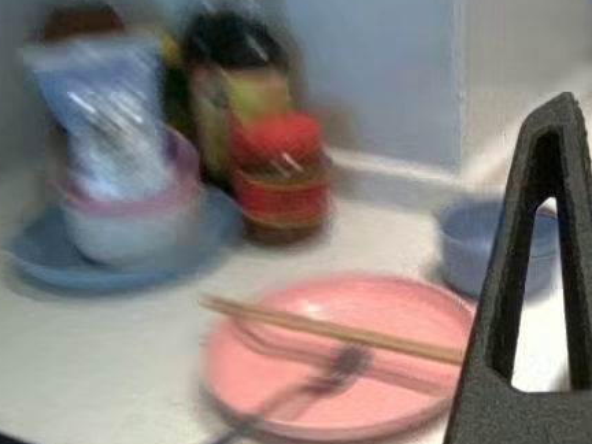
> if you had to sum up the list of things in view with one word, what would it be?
kitchenware
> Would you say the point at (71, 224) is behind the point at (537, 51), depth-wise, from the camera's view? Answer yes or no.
No
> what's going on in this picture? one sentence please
a blurry view of a light-colored surface with a pink plate holding chopsticks and a dark fork-like utensil, plus some bowls, a blue dish, a red-lidded jar and a dark bottle behind it, with a black gripper finger on the right.
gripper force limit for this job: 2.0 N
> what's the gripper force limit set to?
the gripper force limit is 2.0 N.
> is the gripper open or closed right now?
can't tell for sure, since only one finger of it is in view.
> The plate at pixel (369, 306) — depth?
72.9 cm
